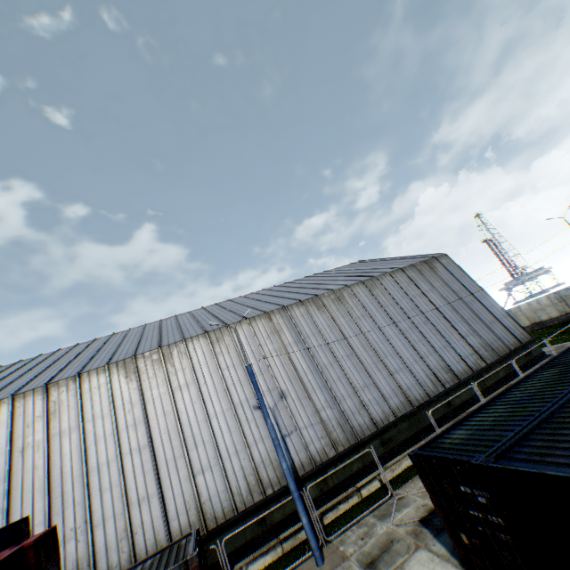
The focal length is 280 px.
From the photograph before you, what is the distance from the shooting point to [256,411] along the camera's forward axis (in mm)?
16203

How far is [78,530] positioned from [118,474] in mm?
2229

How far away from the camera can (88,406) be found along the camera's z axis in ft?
49.6

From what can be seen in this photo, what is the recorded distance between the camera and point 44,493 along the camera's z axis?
12.8 metres

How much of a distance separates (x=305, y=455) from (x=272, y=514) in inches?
117

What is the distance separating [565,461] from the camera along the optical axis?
5426mm

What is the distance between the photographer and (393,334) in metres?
20.8

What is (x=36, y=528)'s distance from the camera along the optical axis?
475 inches

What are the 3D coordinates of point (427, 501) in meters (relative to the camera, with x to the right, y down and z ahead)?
(5.76, 8.73, 11.48)

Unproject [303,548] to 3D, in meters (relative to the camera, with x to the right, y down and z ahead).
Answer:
(0.79, 11.32, 12.26)

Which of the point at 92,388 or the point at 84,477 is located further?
the point at 92,388

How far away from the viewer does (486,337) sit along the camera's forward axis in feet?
71.9

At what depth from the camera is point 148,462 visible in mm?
14016

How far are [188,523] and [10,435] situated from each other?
959 cm

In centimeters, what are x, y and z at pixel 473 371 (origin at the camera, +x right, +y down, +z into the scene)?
(1307, 603, 1978)

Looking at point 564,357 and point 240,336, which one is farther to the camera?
point 240,336

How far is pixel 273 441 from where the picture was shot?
12.0m

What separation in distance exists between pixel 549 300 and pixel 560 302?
112 cm

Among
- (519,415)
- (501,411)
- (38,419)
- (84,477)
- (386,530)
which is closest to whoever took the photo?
(519,415)

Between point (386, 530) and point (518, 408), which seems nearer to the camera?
point (518, 408)

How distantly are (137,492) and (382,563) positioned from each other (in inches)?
426

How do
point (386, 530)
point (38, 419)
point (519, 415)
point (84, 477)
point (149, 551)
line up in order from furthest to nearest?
point (38, 419) > point (84, 477) > point (149, 551) > point (386, 530) > point (519, 415)

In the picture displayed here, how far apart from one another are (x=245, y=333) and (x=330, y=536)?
11.2m
